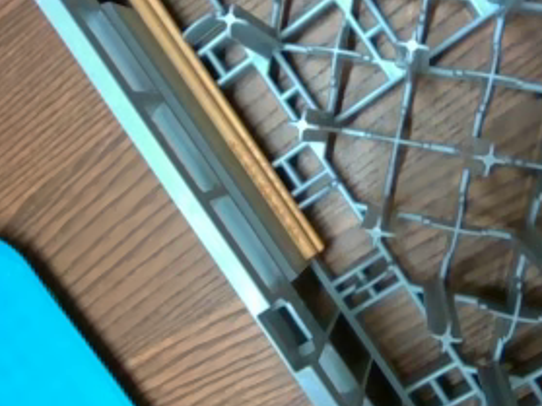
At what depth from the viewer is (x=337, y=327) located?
1.124 ft

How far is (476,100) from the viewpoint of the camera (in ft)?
1.088

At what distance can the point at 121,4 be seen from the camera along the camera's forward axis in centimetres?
35.5

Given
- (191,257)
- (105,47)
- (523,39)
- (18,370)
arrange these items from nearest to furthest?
1. (105,47)
2. (523,39)
3. (191,257)
4. (18,370)

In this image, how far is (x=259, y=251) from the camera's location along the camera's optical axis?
0.284 meters

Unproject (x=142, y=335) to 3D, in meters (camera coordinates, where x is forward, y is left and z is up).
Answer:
(0.388, 0.079, -0.082)

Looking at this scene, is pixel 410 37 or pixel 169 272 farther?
pixel 169 272

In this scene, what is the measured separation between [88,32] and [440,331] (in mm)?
223

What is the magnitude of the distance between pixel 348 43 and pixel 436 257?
12.5 cm

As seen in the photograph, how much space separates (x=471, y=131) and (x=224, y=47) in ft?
0.461

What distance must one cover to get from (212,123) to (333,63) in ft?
0.237

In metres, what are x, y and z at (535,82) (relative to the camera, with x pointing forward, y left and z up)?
(0.324, -0.135, 0.061)

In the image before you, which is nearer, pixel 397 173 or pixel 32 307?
pixel 397 173

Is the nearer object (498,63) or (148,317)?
(498,63)

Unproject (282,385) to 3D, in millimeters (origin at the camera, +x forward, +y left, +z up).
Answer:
(372, -7, -110)

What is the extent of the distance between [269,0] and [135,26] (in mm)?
73

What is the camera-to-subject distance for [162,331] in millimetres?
385

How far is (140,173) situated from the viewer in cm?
37.6

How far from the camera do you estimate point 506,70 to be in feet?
1.077

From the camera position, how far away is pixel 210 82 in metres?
0.343

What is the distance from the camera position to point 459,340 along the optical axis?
0.336 m

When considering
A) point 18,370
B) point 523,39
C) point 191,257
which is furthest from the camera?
point 18,370

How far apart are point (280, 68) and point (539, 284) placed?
18.2cm
